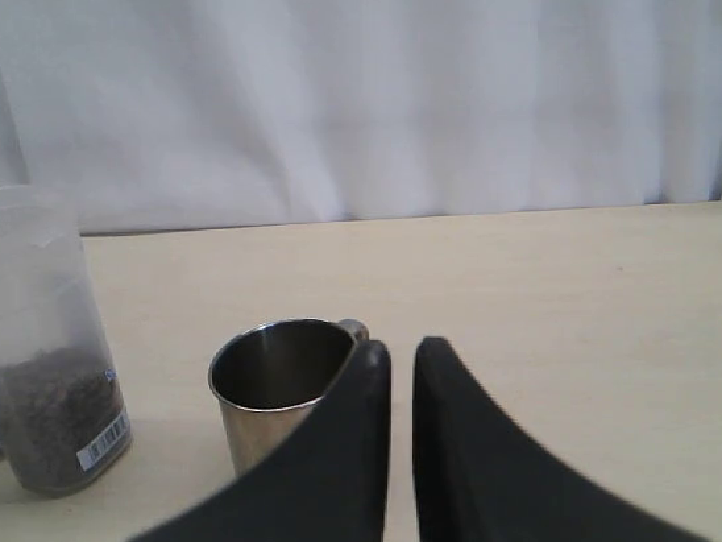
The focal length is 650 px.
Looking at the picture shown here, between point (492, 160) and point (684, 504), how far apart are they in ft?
1.243

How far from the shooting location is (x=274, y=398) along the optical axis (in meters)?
0.411

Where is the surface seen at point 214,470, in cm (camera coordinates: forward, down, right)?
(41.3, 12.2, -9.0)

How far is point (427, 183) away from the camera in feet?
2.188

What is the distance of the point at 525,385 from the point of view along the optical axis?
44.2 centimetres

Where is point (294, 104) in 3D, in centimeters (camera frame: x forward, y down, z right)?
(63.3, -16.3, -6.5)

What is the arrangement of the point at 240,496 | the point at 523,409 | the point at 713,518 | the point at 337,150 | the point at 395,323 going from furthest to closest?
the point at 337,150 → the point at 395,323 → the point at 523,409 → the point at 713,518 → the point at 240,496

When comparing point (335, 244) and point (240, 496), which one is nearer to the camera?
point (240, 496)

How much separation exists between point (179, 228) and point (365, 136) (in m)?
0.242

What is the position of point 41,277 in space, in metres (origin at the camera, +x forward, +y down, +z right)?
(0.356, 0.003, -0.171)

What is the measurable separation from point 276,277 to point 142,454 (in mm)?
223

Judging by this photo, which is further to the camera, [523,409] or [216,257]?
[216,257]

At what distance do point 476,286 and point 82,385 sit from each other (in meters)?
0.318

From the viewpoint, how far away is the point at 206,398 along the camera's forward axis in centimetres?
47.5

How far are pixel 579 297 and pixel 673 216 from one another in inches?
7.56

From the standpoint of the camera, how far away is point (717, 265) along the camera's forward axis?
1.827 feet

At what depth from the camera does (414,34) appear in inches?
22.87

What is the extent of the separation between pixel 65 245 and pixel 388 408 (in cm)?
31.8

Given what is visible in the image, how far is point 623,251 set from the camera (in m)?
0.595

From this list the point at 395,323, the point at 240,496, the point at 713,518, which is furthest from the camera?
the point at 395,323

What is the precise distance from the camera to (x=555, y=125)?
2.017 ft

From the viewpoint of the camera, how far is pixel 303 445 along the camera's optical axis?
0.080m

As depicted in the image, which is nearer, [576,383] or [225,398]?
[225,398]
